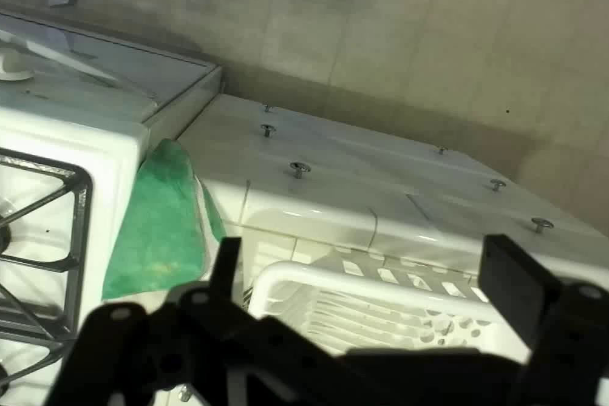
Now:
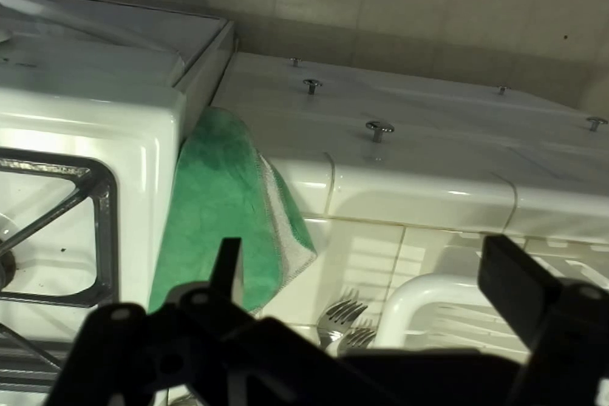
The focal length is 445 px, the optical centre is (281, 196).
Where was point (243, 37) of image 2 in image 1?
[229, 81]
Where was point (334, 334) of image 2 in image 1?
hidden
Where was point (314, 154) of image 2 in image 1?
[237, 180]
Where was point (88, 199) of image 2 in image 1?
[71, 193]
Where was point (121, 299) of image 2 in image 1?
[86, 272]
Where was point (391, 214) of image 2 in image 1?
[286, 228]
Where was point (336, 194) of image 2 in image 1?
[247, 209]
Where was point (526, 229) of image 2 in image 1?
[384, 249]
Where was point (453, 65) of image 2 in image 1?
[410, 125]
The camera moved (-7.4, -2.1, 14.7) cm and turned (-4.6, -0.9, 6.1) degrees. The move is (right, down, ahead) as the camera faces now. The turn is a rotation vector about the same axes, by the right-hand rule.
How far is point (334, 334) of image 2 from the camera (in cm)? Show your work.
In image 1: hidden, so can't triangulate
Estimated depth ≈ 40.6 cm
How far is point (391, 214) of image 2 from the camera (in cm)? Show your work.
In image 1: (286, 228)
Lens distortion: small
Corrected for the turn = (286, 228) rotated by (4.6, 0.9, -6.1) degrees = (294, 191)
Parallax in x = 294 - 391 = -97 px
Pixels from centre = 294 - 281 = 13 px
Depth = (focal length × move right - pixels from centre × move ahead) / parallax = (445 × (-7.4) - 13 × 14.7) / (-97) = (-3293 - 191.1) / (-97) = -3484.1 / (-97) = 35.9 cm
